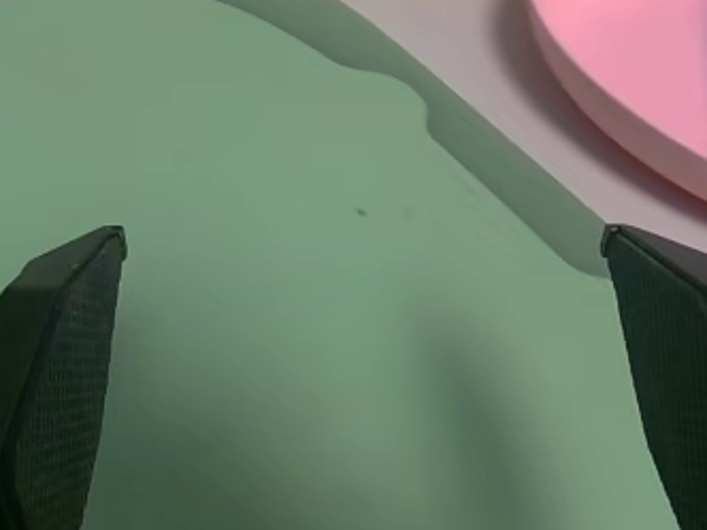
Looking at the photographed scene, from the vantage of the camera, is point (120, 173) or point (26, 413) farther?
point (120, 173)

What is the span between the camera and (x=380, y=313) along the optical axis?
207mm

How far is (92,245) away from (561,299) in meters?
0.138

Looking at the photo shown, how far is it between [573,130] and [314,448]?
0.480ft

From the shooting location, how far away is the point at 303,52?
275 millimetres

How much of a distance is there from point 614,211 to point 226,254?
0.373 ft

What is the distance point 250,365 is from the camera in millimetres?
191

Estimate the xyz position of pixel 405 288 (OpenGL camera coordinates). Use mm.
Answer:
(13, -6, -213)

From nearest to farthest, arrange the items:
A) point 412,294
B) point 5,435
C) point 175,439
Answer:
point 5,435 < point 175,439 < point 412,294

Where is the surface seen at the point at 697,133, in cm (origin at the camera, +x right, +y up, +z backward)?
(11.0, 4.3, -27.3)

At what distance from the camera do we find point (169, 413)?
0.586 ft

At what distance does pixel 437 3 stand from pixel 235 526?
0.219m

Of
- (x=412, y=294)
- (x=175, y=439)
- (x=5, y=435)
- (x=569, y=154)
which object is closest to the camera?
(x=5, y=435)

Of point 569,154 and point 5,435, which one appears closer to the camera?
point 5,435

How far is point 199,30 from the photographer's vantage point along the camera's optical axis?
274 millimetres

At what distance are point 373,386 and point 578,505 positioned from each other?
4.9cm

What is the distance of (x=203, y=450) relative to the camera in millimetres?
175

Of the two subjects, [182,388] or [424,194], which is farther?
[424,194]

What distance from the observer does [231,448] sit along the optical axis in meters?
0.176

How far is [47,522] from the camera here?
9.0 centimetres

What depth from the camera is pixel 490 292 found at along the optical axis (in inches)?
8.55

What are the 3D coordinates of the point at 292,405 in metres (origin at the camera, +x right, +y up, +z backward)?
(-0.014, -0.031, -0.186)

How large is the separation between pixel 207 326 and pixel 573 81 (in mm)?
137
